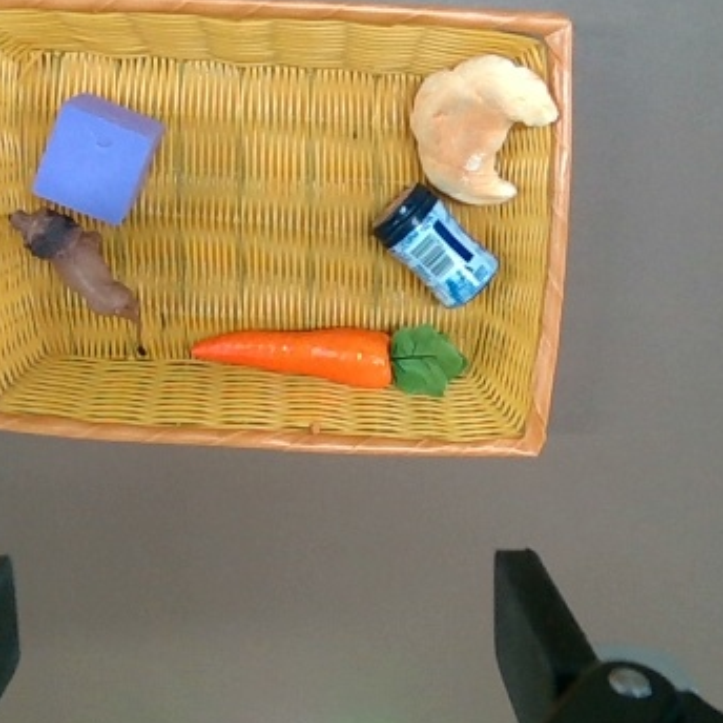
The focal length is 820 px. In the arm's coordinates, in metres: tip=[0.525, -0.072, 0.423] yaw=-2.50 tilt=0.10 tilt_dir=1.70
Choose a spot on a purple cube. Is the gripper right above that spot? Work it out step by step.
Purple cube: pixel (104, 143)
Going straight down, the gripper lands at: (320, 233)
Error right in the image: about -0.130 m
Error up in the image: about 0.066 m
Image right, in the arm's axes = (cos(yaw), sin(yaw)) = (cos(-2.50), sin(-2.50)) = (-0.801, -0.598)
Image up, in the arm's axes = (-sin(yaw), cos(yaw)) = (0.598, -0.801)
Move = error right * image right + error up * image up = -0.130 * (-0.801, -0.598) + 0.066 * (0.598, -0.801) = (0.144, 0.025) m
Goal = tip + move = (0.525, -0.072) + (0.144, 0.025) = (0.669, -0.047) m
Distance to move = sqrt(0.144^2 + 0.025^2) = 0.146 m
Lined up (within 0.02 m)? 0.146 >= 0.02, so no
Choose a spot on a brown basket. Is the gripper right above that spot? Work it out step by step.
Brown basket: pixel (280, 97)
Going straight down, the gripper lands at: (320, 233)
Error right in the image: about -0.026 m
Error up in the image: about 0.093 m
Image right, in the arm's axes = (cos(yaw), sin(yaw)) = (cos(-2.50), sin(-2.50)) = (-0.801, -0.598)
Image up, in the arm's axes = (-sin(yaw), cos(yaw)) = (0.598, -0.801)
Move = error right * image right + error up * image up = -0.026 * (-0.801, -0.598) + 0.093 * (0.598, -0.801) = (0.076, -0.059) m
Goal = tip + move = (0.525, -0.072) + (0.076, -0.059) = (0.601, -0.131) m
Distance to move = sqrt(0.076^2 + (-0.059)^2) = 0.096 m
Lined up (within 0.02 m)? 0.096 >= 0.02, so no
